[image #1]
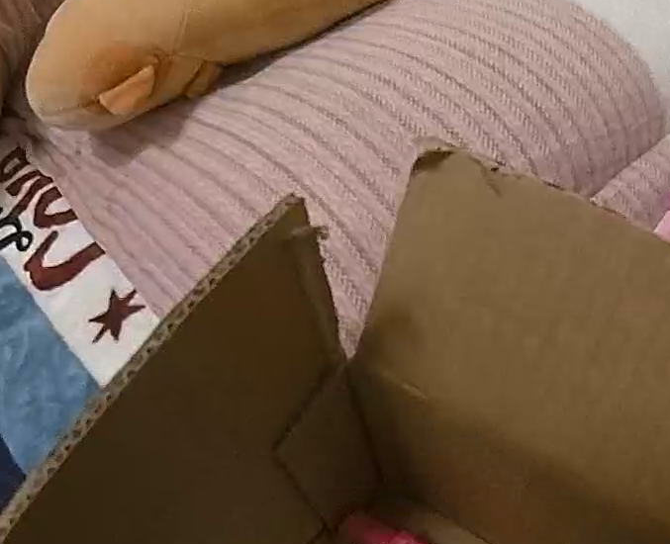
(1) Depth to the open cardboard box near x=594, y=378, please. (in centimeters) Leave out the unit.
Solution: 14.0
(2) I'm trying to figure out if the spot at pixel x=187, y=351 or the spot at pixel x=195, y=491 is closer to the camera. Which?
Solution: spot at pixel x=187, y=351
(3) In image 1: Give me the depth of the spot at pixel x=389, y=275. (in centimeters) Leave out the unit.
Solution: 17.0
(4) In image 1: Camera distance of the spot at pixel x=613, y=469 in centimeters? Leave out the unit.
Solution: 13.9
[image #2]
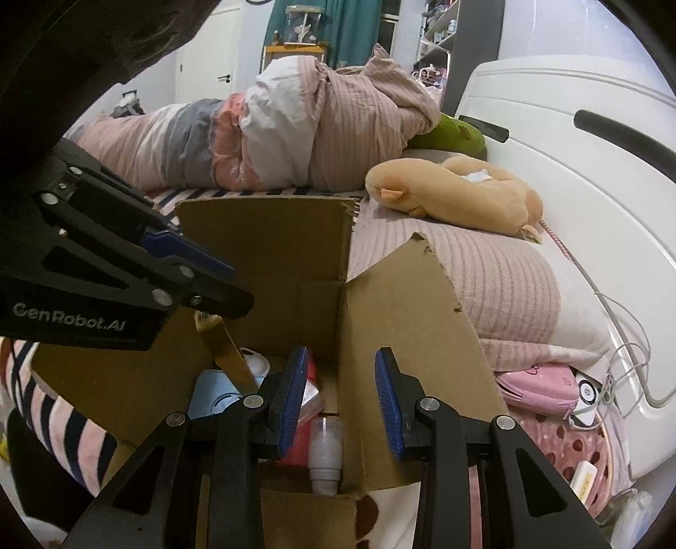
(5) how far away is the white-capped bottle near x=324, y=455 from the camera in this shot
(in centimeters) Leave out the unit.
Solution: 15.4
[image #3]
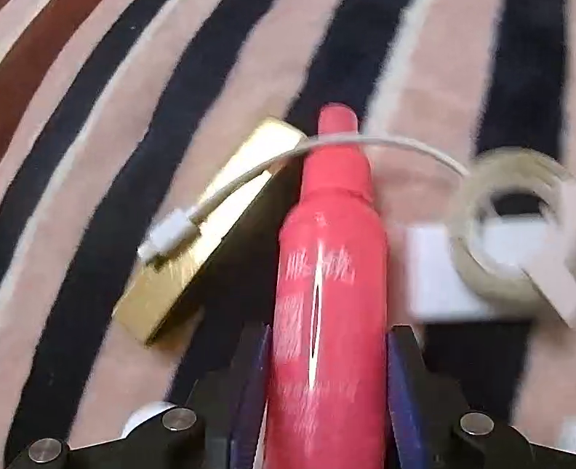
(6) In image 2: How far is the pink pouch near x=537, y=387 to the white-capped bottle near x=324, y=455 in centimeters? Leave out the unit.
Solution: 23.1
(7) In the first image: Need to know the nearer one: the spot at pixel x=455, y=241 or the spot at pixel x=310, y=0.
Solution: spot at pixel x=455, y=241
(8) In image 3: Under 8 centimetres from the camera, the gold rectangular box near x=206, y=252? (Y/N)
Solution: N
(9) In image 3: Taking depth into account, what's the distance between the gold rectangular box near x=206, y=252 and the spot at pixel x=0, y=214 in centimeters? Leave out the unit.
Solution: 13.7
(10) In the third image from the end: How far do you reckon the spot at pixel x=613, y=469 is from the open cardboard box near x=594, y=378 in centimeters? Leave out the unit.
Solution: 2.5
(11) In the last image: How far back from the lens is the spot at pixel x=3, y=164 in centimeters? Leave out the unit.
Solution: 21.3
